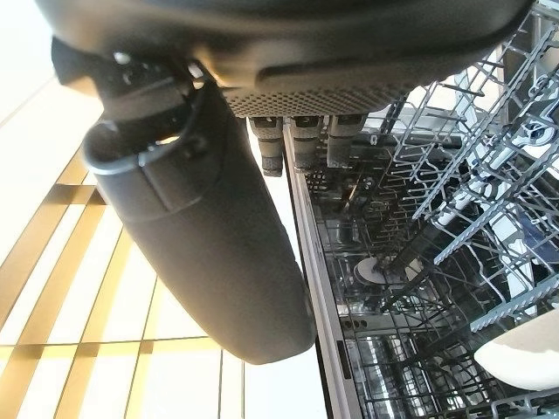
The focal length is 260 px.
how about the spot at pixel <368, 99>, is it farther than 9 centimeters from the camera

nope

please estimate depth for the spot at pixel <536, 130>

29 centimeters

Tell me the distance between the spot at pixel <368, 99> and the spot at pixel <305, 183>.

41 centimeters

How far are the spot at pixel <144, 232> and the spot at pixel <536, 130> from each other?

41 centimeters

